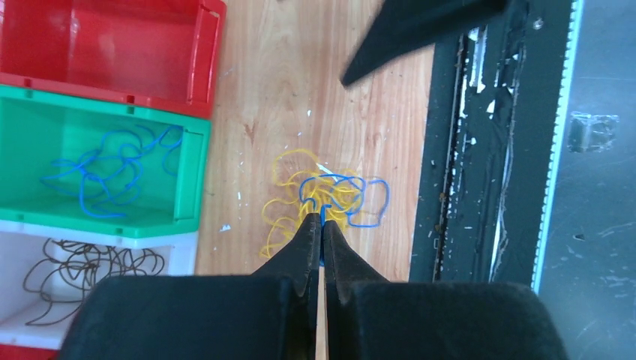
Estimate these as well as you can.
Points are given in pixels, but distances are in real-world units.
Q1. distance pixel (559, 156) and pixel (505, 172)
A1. 69 mm

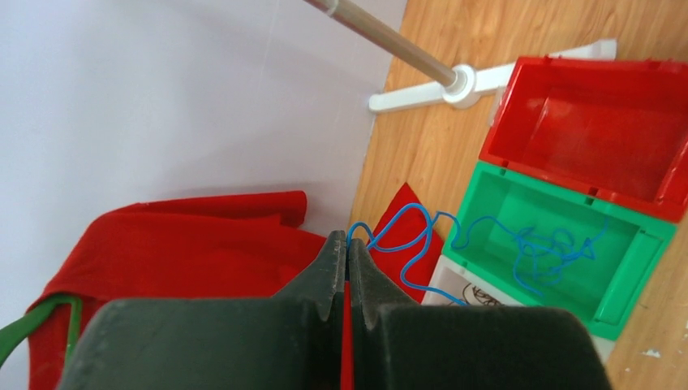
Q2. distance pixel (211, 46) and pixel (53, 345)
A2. 375 mm

